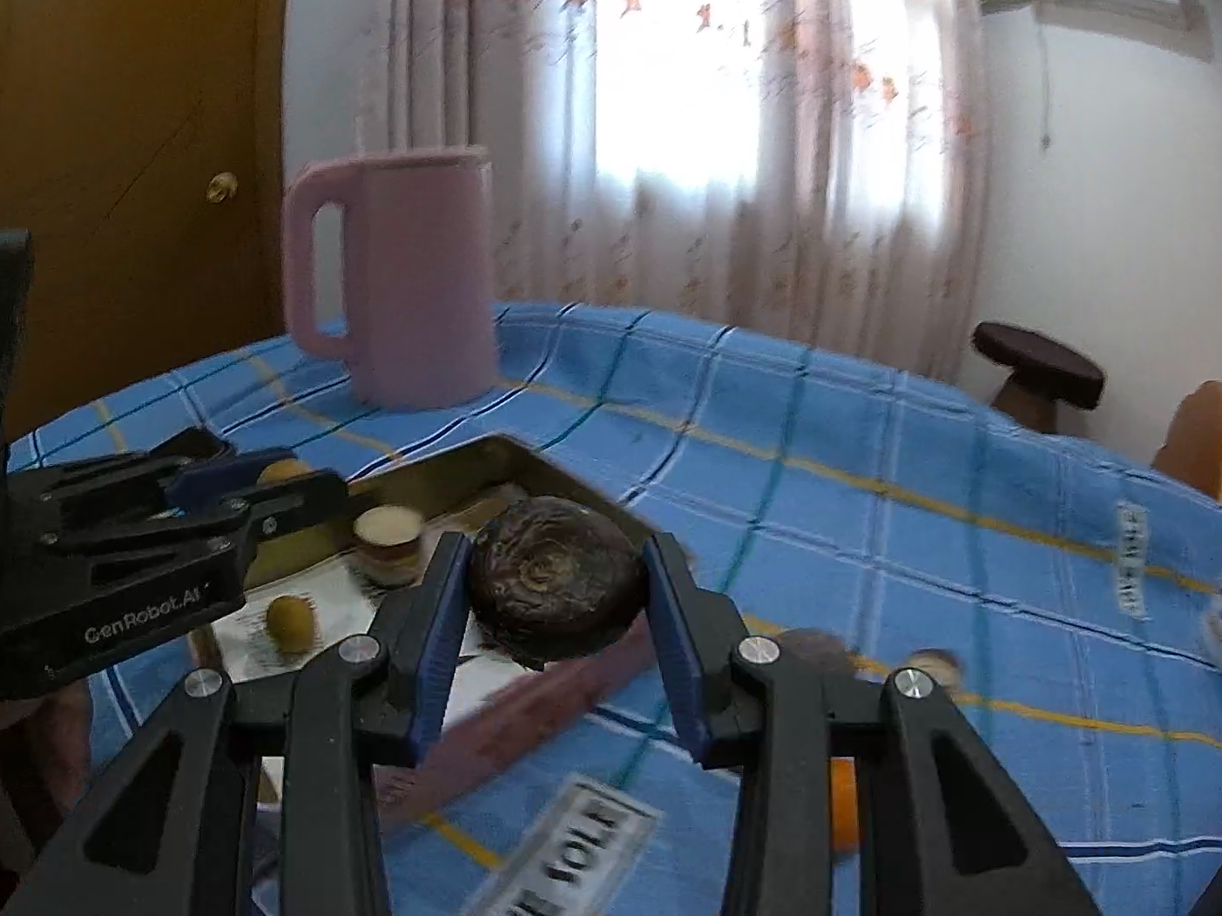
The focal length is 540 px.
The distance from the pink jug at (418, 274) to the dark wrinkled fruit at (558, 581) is 34.8cm.
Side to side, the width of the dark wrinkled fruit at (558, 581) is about 3.6cm.
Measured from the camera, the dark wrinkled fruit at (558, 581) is 10.4cm away.
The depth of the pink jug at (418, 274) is 40.4cm.
